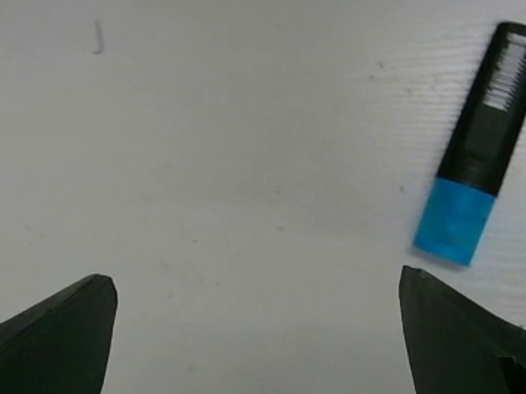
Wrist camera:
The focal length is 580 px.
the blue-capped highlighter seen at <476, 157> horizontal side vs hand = right
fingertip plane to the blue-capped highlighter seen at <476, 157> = 9.1 cm
